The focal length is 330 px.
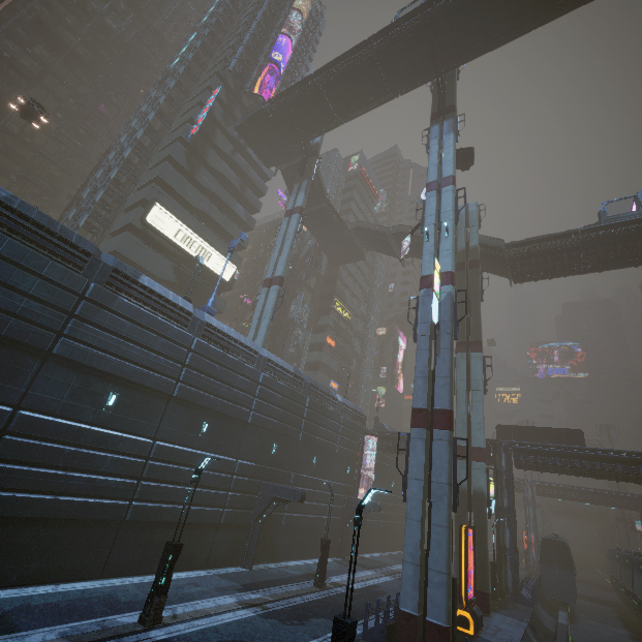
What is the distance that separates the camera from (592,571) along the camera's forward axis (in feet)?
255

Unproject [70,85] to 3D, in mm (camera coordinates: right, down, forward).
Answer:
(-38420, -36185, 51479)

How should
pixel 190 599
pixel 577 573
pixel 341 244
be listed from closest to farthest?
pixel 190 599 < pixel 341 244 < pixel 577 573

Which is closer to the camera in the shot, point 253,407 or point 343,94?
point 253,407

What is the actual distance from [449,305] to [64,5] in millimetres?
74333

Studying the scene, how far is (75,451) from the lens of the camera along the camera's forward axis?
14283 millimetres

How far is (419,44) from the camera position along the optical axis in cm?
2925

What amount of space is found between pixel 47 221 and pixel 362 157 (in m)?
63.1

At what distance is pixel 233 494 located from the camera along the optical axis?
2078cm

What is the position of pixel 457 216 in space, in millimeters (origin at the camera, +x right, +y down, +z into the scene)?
(9739, -7424, 23562)

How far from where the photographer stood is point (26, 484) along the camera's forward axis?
506 inches

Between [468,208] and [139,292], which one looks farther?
[468,208]

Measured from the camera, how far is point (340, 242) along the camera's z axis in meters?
49.8

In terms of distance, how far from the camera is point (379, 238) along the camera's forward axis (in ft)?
146

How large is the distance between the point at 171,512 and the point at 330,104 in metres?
38.6

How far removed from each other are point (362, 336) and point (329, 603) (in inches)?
1847

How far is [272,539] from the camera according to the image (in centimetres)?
2341

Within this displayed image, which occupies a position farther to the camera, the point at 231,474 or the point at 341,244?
the point at 341,244

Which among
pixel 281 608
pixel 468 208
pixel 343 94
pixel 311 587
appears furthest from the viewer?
pixel 468 208

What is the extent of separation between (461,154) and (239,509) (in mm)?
35410

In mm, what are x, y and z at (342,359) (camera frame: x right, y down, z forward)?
(3528, 6205, 53234)

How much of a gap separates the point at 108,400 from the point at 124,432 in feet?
6.22

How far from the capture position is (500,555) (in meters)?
27.2
